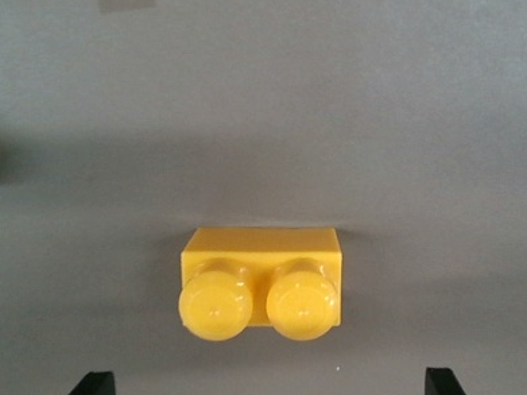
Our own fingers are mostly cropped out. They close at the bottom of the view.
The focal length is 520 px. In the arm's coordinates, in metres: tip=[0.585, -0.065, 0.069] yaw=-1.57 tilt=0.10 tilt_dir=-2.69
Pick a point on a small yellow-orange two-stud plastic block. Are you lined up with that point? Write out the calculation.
Small yellow-orange two-stud plastic block: pixel (245, 277)
Spot straight below the gripper: (274, 338)
Offset right in the picture ≈ -0.011 m
Offset up in the picture ≈ 0.021 m
Picture right, in the arm's axes = (cos(yaw), sin(yaw)) = (cos(-1.57), sin(-1.57)) = (0.001, -1.000)
Picture up, in the arm's axes = (-sin(yaw), cos(yaw)) = (1.000, 0.001)
Move = offset right × picture right + offset up × picture up = -0.011 × (0.001, -1.000) + 0.021 × (1.000, 0.001) = (0.021, 0.011) m
New position = tip + move = (0.585, -0.065) + (0.021, 0.011) = (0.606, -0.054) m
Distance to move = √(0.021² + 0.011²) = 0.024 m
Lined up (within 0.02 m)? 0.024 ≥ 0.02, so no
